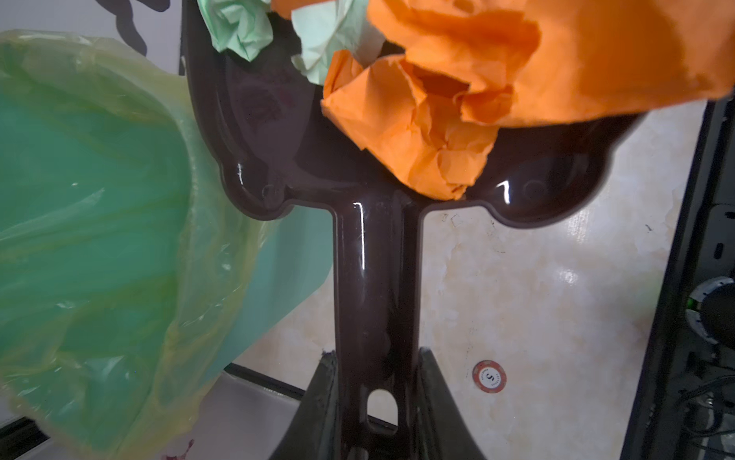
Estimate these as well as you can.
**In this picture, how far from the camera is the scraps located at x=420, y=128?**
7.2 cm

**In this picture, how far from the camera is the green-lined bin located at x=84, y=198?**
25.0 cm

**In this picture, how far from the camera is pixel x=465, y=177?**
7.0 cm

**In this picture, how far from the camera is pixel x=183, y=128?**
12.6 cm

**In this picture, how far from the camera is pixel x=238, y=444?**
41.5 cm

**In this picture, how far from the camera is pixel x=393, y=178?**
8.5 cm

